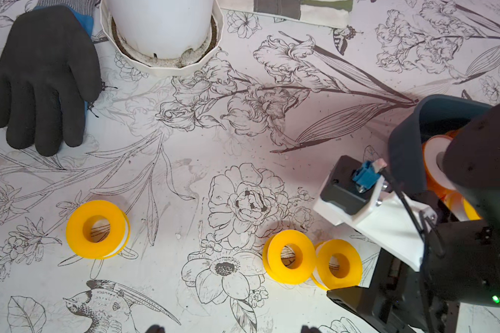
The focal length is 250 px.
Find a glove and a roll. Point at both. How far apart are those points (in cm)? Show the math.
Glove: at (48, 78), depth ≈ 29.9 cm
Roll: at (98, 210), depth ≈ 27.5 cm
Offset in the image plane ≈ 16.1 cm
Depth offset = 29.9 − 27.5 = 2.4 cm
Distance = √(offset in the image plane² + depth offset²) = √(16.1² + 2.4²) = 16.3 cm
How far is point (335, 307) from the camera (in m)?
0.312
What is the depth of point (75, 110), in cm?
30.3
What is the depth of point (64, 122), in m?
0.297
